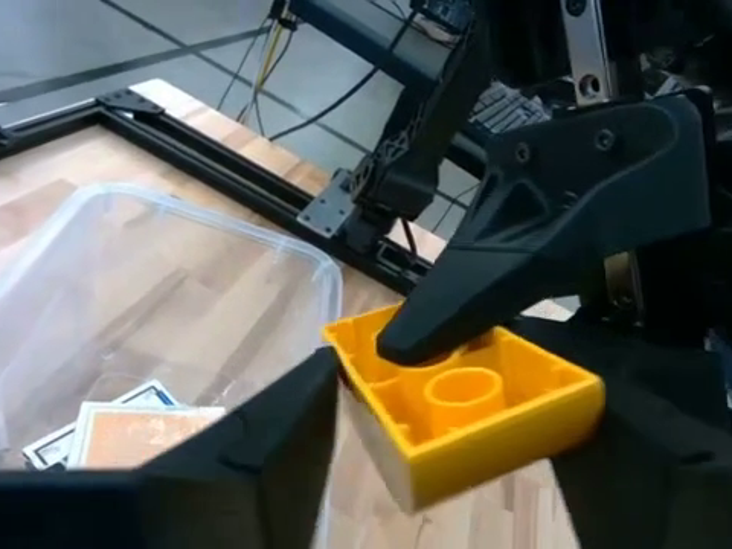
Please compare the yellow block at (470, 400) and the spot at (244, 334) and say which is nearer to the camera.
yellow block at (470, 400)
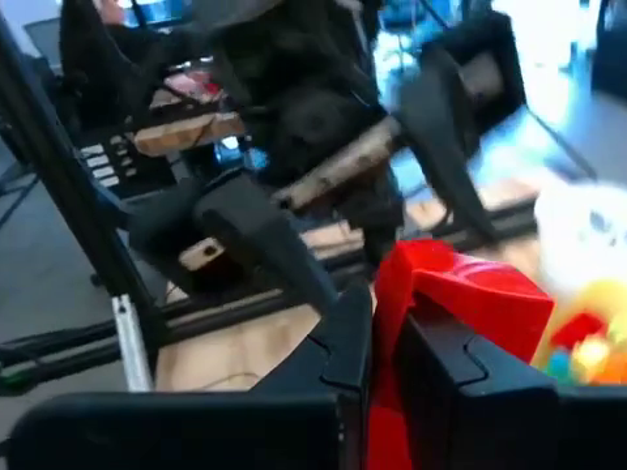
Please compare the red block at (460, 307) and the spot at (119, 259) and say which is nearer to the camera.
red block at (460, 307)
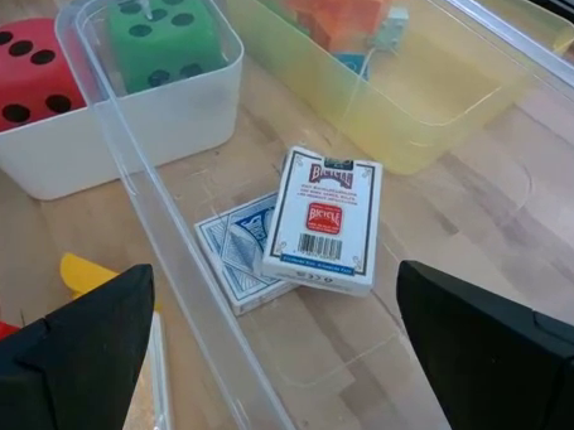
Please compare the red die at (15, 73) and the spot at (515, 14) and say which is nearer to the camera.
red die at (15, 73)
